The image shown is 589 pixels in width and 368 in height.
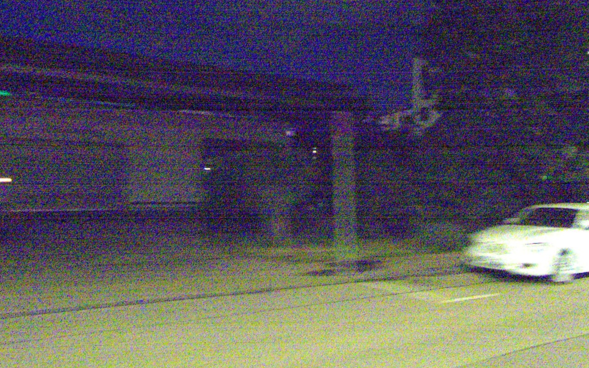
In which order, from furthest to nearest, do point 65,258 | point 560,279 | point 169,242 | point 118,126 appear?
point 118,126, point 169,242, point 65,258, point 560,279

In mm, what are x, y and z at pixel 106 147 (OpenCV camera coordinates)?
(-7517, -1417, 18709)

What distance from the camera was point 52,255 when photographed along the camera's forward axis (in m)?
9.19

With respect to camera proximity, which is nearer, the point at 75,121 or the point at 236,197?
the point at 236,197

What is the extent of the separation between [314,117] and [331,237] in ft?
45.3

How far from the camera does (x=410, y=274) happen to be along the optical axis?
329 inches

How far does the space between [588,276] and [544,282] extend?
1.38 m

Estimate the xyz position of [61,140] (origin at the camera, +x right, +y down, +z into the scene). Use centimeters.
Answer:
(-889, -159, 1785)

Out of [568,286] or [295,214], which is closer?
[568,286]

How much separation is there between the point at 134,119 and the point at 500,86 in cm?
1354

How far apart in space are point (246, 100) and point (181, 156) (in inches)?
142

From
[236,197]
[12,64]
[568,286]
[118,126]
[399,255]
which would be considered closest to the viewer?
[568,286]

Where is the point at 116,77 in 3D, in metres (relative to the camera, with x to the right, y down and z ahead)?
(-5.64, -3.22, 14.84)

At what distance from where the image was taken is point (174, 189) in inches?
772

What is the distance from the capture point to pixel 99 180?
1856 cm

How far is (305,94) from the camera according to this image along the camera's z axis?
18.4 metres

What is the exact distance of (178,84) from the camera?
52.1ft

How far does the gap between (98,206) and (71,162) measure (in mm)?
1880

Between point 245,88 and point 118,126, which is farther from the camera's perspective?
point 118,126

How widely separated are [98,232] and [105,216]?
126 inches

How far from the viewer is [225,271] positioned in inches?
319

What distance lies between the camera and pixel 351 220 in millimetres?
15931

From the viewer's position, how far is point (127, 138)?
18.7 metres
